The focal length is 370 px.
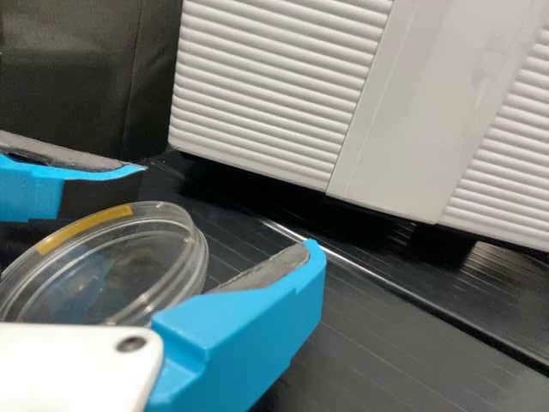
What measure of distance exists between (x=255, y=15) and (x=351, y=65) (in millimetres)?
65

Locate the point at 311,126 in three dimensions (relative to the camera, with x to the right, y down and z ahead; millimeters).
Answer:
(27, -54, 251)

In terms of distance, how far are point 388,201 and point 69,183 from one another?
0.660ft

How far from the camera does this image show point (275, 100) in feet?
0.809

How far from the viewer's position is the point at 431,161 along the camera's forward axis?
0.250 meters

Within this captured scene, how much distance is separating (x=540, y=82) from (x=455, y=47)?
55mm

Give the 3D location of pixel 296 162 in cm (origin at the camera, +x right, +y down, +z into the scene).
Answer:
(1.8, -3.1, 26.5)

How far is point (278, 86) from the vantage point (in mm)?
241

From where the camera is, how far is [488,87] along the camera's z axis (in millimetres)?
223

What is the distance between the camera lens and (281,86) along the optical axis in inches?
9.49

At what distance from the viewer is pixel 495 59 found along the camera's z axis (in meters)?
0.216

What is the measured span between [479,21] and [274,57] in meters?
0.116

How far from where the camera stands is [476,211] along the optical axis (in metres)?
0.264

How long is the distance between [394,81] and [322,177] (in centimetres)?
7.7

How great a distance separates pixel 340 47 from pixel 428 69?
2.09 inches

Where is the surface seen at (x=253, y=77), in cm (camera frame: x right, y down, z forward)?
(-1.1, -8.3, 24.1)

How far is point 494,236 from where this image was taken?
272mm

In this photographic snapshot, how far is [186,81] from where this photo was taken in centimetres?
25.1
